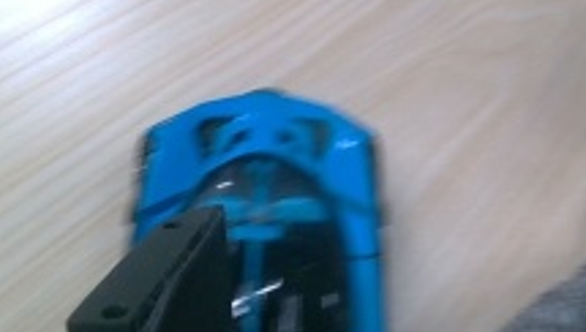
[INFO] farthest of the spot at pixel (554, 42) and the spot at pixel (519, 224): spot at pixel (554, 42)
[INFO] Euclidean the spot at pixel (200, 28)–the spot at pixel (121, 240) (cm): 9
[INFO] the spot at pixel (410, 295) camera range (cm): 17
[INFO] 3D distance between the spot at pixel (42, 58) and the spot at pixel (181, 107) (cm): 5
